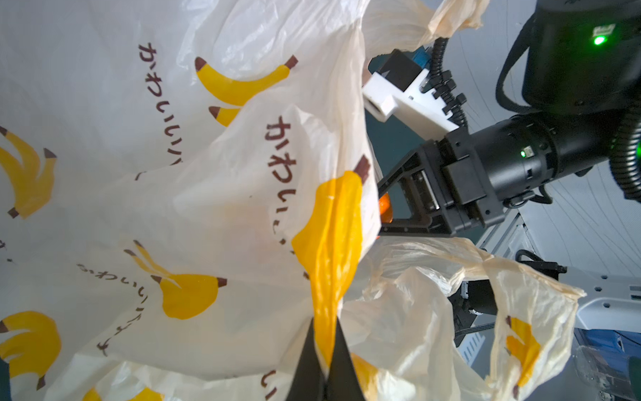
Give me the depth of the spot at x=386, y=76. 0.206 m
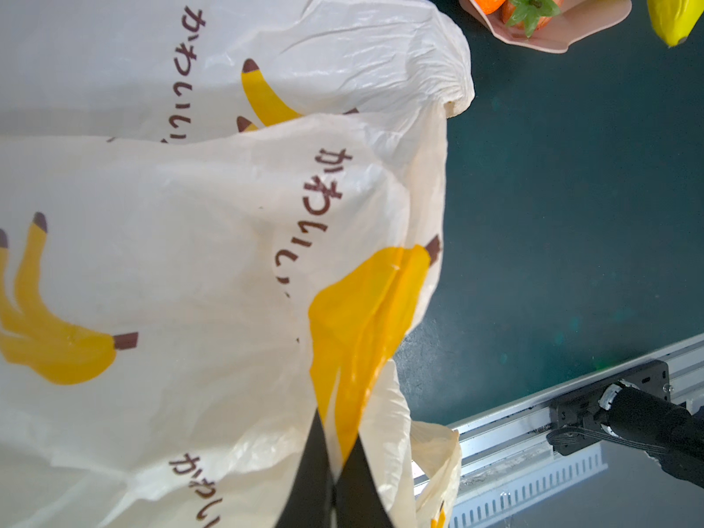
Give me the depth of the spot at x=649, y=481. 0.466 m
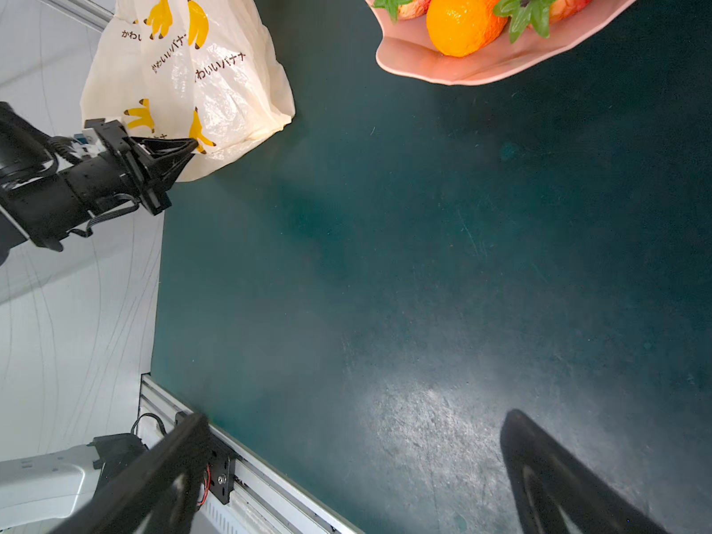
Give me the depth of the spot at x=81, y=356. 0.617 m
